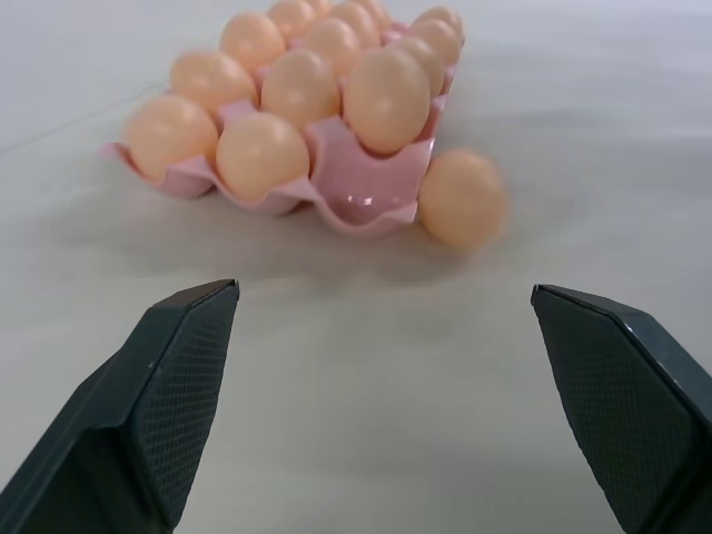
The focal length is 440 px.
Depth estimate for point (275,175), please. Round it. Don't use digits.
seventeen centimetres
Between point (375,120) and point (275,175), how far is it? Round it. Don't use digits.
five centimetres
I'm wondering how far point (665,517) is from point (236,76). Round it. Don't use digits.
twenty-one centimetres
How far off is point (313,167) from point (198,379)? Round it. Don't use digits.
twelve centimetres
